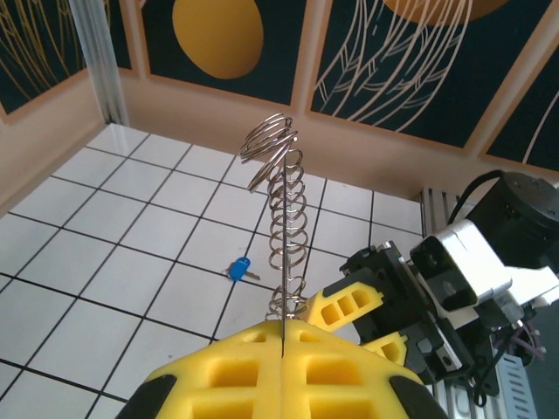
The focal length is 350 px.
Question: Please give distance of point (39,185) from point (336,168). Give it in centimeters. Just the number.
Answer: 58.5

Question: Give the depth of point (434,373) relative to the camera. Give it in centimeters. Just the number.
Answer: 23.0

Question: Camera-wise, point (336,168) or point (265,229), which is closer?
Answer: point (265,229)

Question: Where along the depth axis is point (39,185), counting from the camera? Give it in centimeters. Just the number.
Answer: 61.7

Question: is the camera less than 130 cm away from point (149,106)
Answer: yes

